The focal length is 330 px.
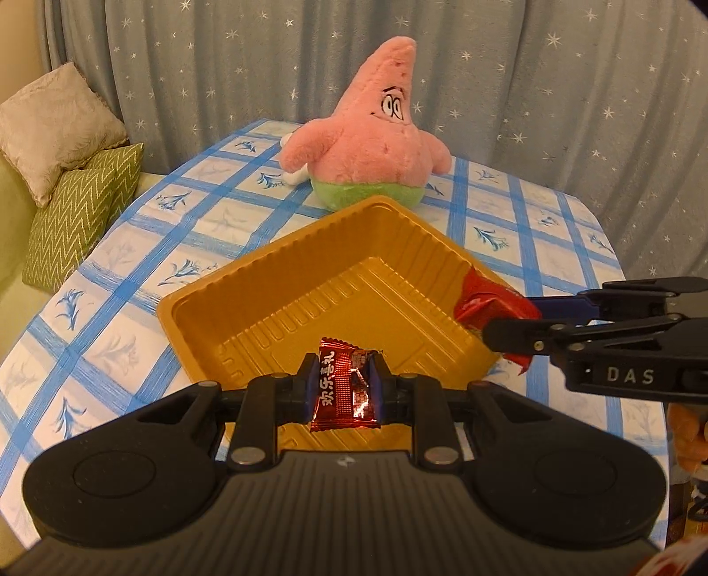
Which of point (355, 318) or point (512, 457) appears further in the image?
point (355, 318)

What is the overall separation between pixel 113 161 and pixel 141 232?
0.599m

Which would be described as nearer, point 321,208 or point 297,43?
point 321,208

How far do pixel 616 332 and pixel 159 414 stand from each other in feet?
0.558

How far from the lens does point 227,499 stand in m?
0.046

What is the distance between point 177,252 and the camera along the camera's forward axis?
1.249 ft

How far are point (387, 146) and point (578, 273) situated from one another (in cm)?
34.2

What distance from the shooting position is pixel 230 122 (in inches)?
31.06

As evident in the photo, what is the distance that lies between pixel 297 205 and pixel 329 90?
1.223ft

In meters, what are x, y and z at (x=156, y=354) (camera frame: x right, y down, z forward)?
(-0.187, 0.072, 0.282)

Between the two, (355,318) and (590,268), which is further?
(590,268)

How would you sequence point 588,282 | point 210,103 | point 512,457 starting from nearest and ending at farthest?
point 512,457 < point 588,282 < point 210,103

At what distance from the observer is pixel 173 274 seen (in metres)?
0.355

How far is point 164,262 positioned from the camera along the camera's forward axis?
367 millimetres

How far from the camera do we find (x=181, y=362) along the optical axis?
0.215 metres

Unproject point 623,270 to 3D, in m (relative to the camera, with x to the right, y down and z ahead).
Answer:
(0.817, -0.031, 0.715)

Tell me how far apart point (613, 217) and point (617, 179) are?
0.140 meters

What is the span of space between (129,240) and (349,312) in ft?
1.057

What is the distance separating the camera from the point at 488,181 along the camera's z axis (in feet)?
1.910

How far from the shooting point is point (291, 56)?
612mm

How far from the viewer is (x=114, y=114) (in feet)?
2.751

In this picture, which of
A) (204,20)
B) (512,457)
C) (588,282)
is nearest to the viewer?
(512,457)

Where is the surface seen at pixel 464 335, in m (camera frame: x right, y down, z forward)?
(0.125, 0.057, 0.326)
